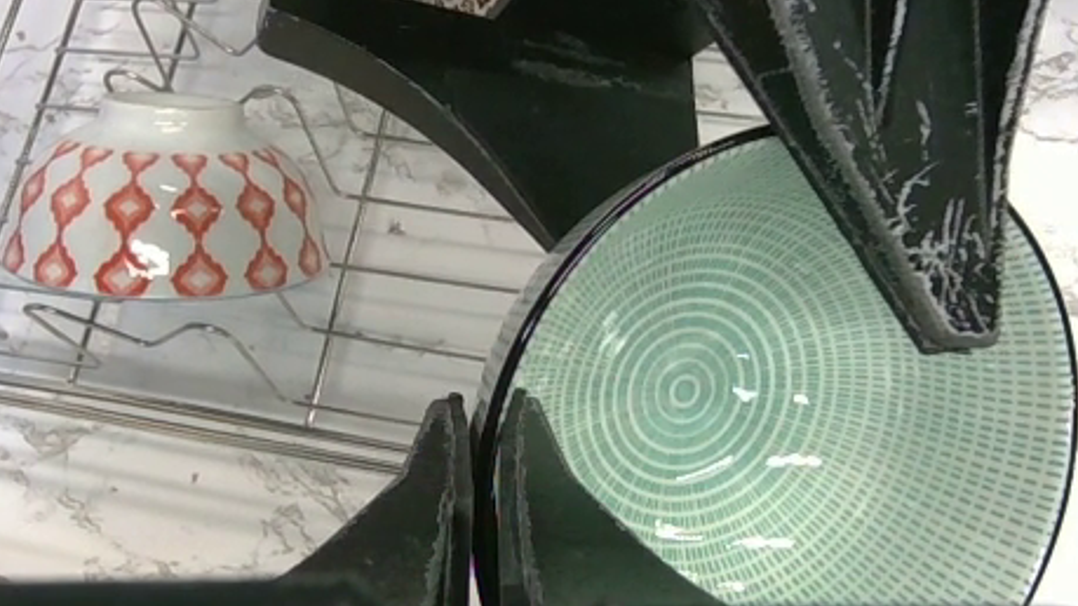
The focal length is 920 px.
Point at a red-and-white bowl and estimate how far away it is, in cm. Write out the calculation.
Pixel: (160, 196)
Opposite edges: (19, 197), (313, 197)
Span in the image = 313 - 19 = 294 px
Real span: about 9.7 cm
Depth = focal length * real span / span in the image = 920 * 9.7 / 294 = 30.4 cm
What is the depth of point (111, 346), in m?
0.417
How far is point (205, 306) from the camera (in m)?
0.416
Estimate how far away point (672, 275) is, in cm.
16.2
